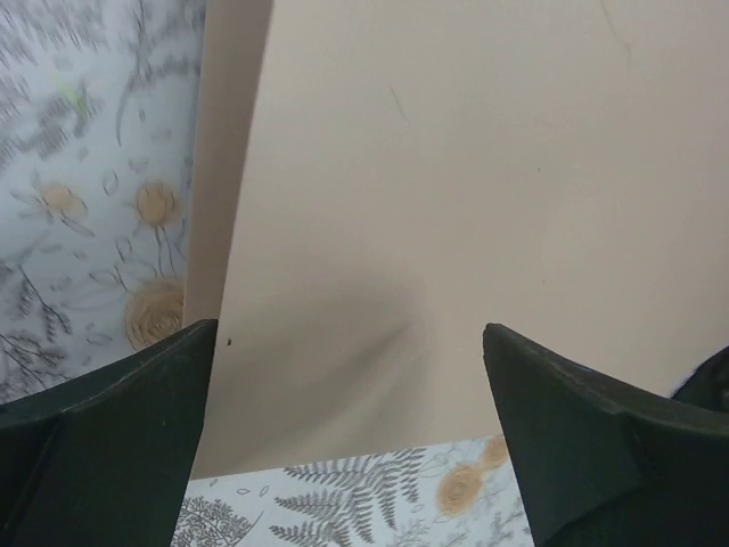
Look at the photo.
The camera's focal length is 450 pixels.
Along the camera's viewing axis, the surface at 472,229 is 0.183 meters out.
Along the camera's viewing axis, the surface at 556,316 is 0.226 meters out.
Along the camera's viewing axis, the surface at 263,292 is 0.144 meters out.
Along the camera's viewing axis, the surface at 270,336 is 0.147 meters out.
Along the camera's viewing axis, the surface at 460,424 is 0.207 meters out.
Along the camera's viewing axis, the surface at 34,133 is 0.181 meters out.
